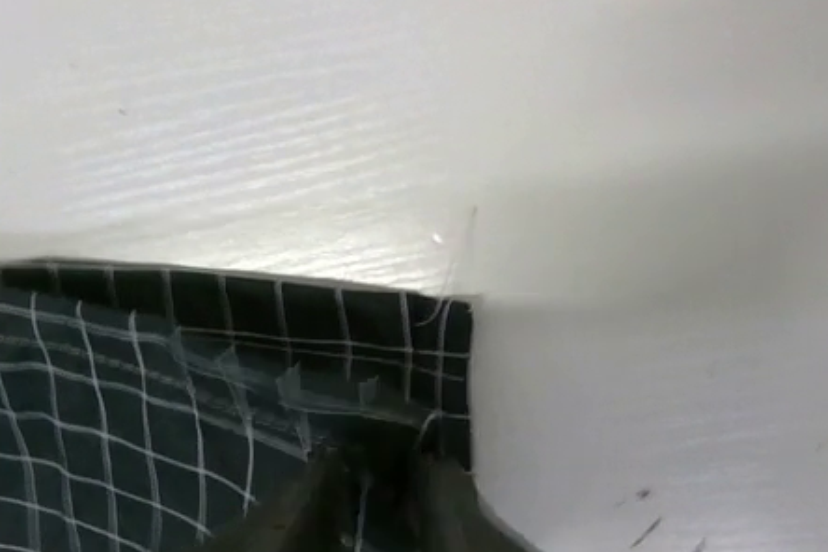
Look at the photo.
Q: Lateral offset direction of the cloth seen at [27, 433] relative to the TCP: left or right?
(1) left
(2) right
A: 1
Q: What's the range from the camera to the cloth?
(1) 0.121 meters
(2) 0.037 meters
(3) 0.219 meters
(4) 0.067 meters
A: 3
